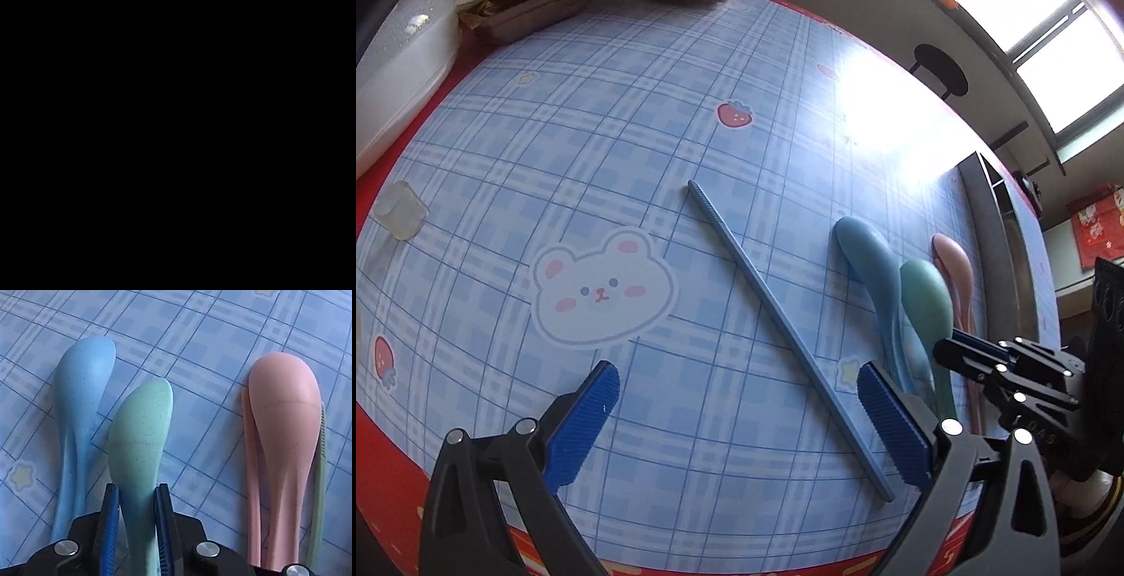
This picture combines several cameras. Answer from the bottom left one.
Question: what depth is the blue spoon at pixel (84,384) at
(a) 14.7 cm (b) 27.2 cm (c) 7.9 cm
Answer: (a) 14.7 cm

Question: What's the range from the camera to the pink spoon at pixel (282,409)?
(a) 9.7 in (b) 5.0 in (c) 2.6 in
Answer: (b) 5.0 in

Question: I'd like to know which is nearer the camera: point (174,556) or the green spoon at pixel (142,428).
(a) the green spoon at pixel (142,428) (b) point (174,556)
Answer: (b) point (174,556)

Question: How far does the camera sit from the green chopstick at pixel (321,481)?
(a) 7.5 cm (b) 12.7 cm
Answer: (b) 12.7 cm

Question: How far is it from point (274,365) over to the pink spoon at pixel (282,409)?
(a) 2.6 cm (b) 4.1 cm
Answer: (a) 2.6 cm

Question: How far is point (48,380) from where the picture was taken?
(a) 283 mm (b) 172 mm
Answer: (b) 172 mm

